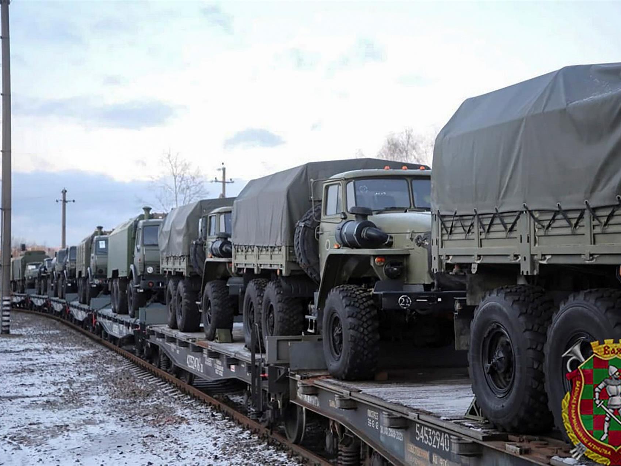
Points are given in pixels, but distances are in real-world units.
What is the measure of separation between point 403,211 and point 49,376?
32.2 feet

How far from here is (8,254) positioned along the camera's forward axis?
97.6 feet

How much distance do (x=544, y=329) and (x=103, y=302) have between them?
78.5 ft

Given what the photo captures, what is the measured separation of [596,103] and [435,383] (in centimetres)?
463

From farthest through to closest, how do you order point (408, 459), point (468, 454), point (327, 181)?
point (327, 181) → point (408, 459) → point (468, 454)

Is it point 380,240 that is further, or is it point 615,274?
point 380,240

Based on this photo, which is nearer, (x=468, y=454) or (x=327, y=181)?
(x=468, y=454)

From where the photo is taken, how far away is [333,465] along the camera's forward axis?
10.00 meters

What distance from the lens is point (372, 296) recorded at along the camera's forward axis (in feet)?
32.7

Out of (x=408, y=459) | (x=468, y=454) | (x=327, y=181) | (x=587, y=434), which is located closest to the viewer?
(x=587, y=434)

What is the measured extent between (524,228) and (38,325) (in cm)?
3085

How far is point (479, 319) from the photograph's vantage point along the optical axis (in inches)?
271

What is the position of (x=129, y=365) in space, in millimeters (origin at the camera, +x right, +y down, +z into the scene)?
(-3988, 2922, 20360)

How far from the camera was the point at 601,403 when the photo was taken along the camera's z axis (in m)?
5.08

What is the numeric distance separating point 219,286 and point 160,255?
20.6 feet

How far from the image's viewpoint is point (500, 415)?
6.48m

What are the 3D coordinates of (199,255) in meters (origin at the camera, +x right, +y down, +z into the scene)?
(-2.15, 0.44, 17.78)

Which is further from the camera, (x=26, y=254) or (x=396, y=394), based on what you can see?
(x=26, y=254)

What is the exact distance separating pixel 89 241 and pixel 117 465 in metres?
24.1

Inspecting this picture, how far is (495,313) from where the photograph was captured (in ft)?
21.8

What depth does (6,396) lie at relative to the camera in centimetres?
1543

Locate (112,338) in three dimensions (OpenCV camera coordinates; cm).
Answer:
(-574, 305, 2680)

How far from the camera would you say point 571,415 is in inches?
204
